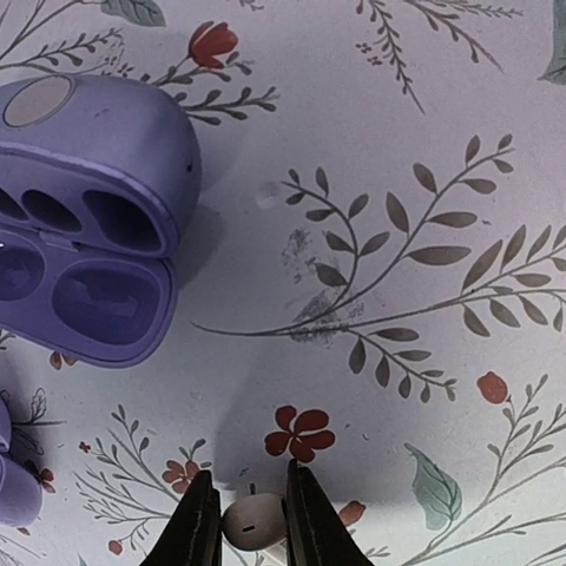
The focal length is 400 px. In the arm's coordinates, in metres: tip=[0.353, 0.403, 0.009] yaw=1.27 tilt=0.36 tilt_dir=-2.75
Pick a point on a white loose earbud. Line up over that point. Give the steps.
White loose earbud: pixel (255, 519)
Spot straight below the gripper: (252, 486)
Error right in the image ≈ 0.003 m
Error up in the image ≈ -0.005 m
Image right, in the arm's axes = (cos(yaw), sin(yaw)) = (cos(1.27), sin(1.27)) = (0.296, 0.955)
Image up, in the arm's axes = (-sin(yaw), cos(yaw)) = (-0.955, 0.296)
Move = error right × image right + error up × image up = 0.003 × (0.296, 0.955) + (-0.005) × (-0.955, 0.296) = (0.006, 0.001) m
Goal = tip + move = (0.353, 0.403) + (0.006, 0.001) = (0.359, 0.404) m
Distance to move = √(0.006² + 0.001²) = 0.006 m
Already lined up (within 0.02 m)? 0.006 < 0.02, so yes
